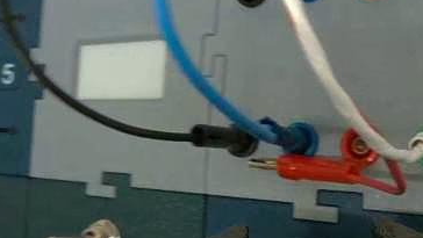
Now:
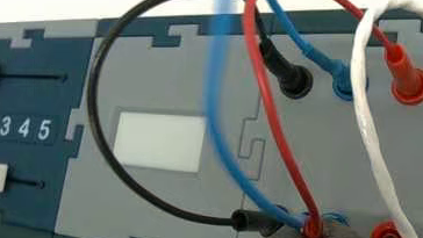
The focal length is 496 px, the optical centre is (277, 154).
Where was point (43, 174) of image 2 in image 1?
[12, 119]
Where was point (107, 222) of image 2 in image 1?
[80, 160]
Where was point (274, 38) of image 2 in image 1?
out of view
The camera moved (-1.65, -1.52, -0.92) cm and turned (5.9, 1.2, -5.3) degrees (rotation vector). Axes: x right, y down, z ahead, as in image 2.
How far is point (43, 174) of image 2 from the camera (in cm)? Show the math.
In image 1: (12, 119)
Lens distortion: small
Without the rotation = (12, 119) rotated by (-5.9, -1.2, 5.3) degrees = (2, 145)
Parallax in x = 2 − 43 = -41 px
Pixels from centre = 2 − 277 = -275 px
Depth = (focal length × move right − pixels from centre × move ahead) ÷ parallax = (496 × (-1.65) − (-275) × (-0.92)) ÷ (-41) = (-818.4 − 253) ÷ (-41) = -1071.4 ÷ (-41) = 26.1 cm
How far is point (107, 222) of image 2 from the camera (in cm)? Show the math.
In image 1: (80, 160)
Lens distortion: small
Without the rotation = (80, 160) rotated by (-5.9, -1.2, 5.3) degrees = (65, 193)
Parallax in x = 65 − 107 = -42 px
Pixels from centre = 65 − 277 = -212 px
Depth = (focal length × move right − pixels from centre × move ahead) ÷ parallax = (496 × (-1.65) − (-212) × (-0.92)) ÷ (-42) = (-818.4 − 195.04) ÷ (-42) = -1013.44 ÷ (-42) = 24.1 cm
